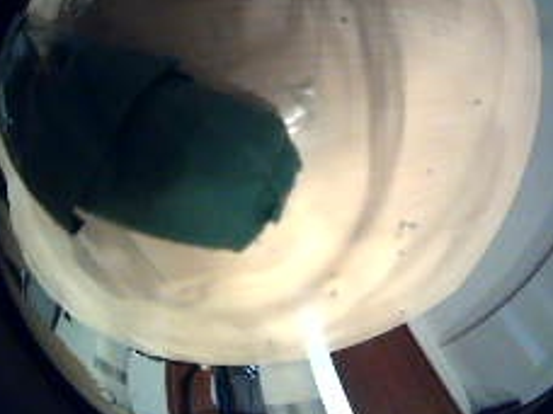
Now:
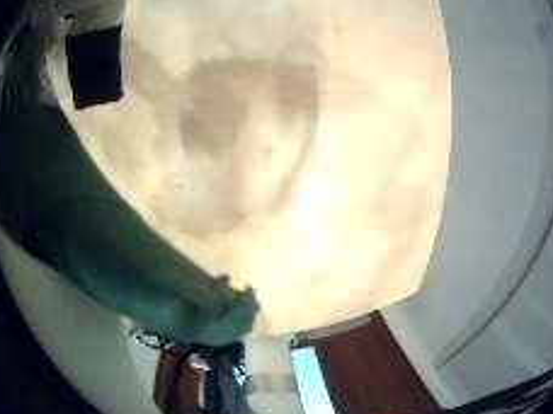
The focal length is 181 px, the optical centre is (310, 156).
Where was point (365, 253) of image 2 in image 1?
[436, 274]
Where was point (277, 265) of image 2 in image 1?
[308, 322]
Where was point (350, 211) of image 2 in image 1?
[447, 225]
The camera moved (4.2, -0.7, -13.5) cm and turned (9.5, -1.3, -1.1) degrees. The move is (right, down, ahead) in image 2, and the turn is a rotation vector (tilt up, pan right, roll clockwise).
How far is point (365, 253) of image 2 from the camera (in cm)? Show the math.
Same point in image 1: (436, 274)
Lens distortion: too large to triangulate
Depth by eye ≈ 24.4 cm
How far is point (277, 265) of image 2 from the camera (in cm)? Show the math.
Same point in image 1: (308, 322)
Lens distortion: too large to triangulate
Depth by eye ≈ 21.5 cm
